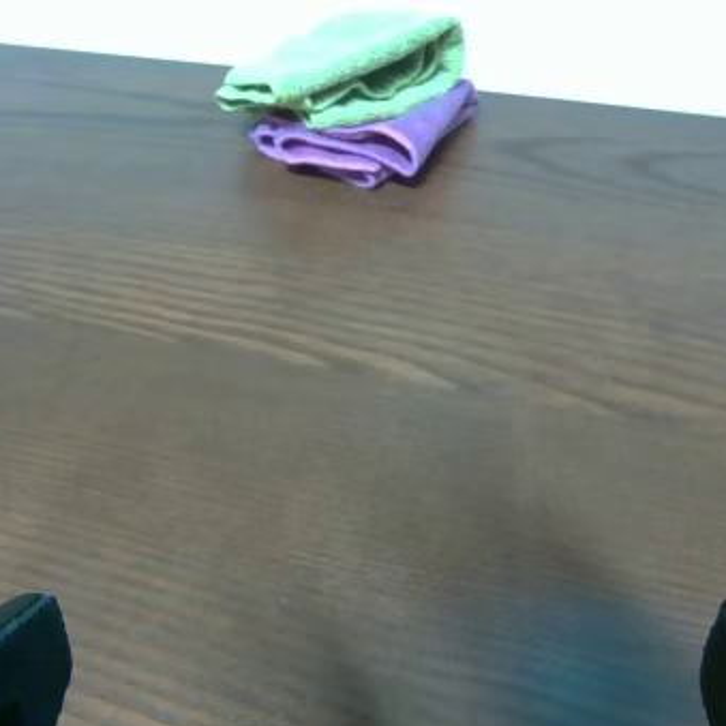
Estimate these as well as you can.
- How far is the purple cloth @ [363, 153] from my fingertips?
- Approximately 38.9 centimetres
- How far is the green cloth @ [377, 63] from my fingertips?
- Approximately 41.9 centimetres
